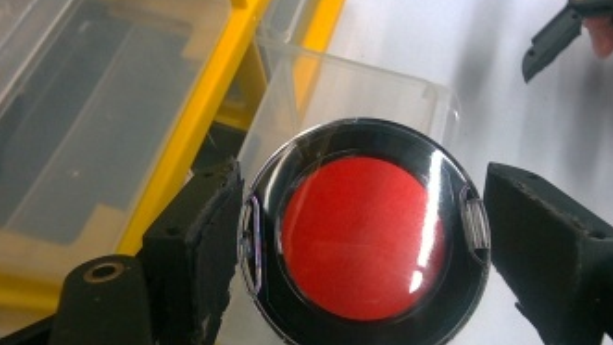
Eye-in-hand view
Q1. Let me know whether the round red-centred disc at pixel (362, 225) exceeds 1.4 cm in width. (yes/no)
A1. yes

